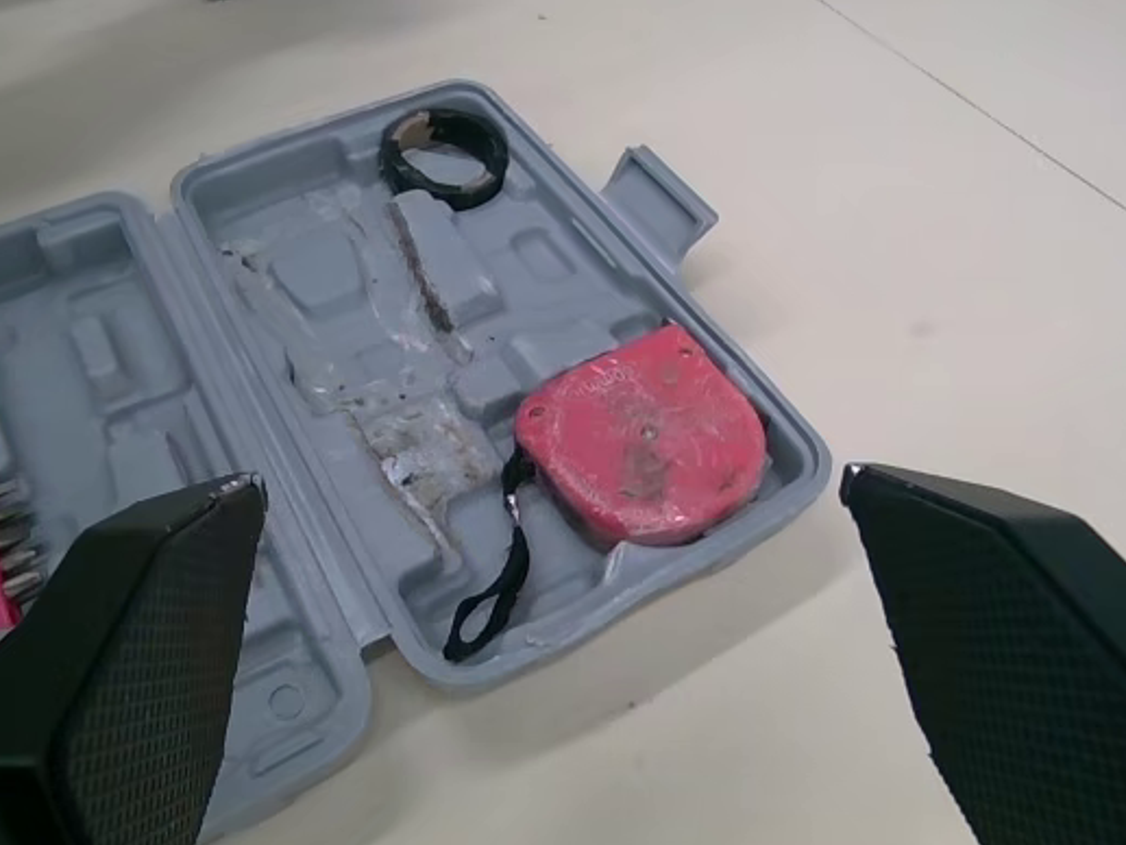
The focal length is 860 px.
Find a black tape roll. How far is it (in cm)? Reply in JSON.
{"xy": [471, 131], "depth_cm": 30.8}
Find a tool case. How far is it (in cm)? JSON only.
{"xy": [238, 327], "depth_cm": 25.1}
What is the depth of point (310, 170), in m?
0.304
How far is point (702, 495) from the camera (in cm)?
21.1
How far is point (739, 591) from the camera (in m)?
0.220
